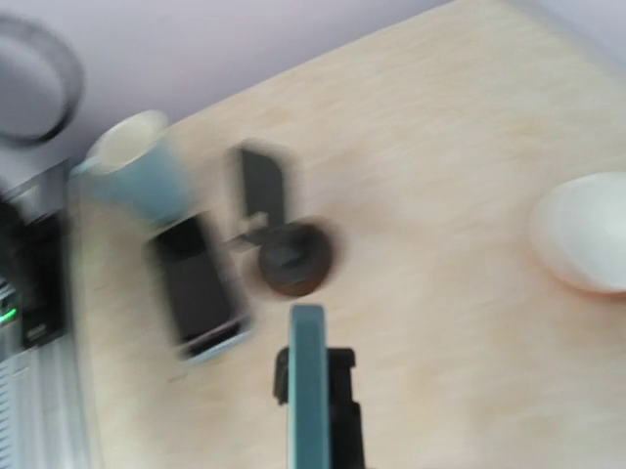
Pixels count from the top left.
Subtracting the depth of the spot at pixel [573, 64] from that of the spot at pixel [240, 26] gives 11.0 cm.
The vector from the spot at pixel [68, 36] to the spot at pixel [573, 64] has a length of 66.4 cm.
Relative to the camera, the spot at pixel [68, 36] sits at a depth of 60.2 cm.
The estimated depth of the spot at pixel [172, 126] from the camera is 70.2 cm.
The segment joining the spot at pixel [172, 126] and the spot at pixel [240, 26] has a length of 17.5 cm.
In the real scene, the spot at pixel [17, 295] and the spot at pixel [36, 185] are separated by 23.8 cm, point to point.
The spot at pixel [36, 185] lies at roughly 70.8 cm from the camera.
Seen from the camera, the spot at pixel [449, 211] lies at a depth of 49.4 cm.
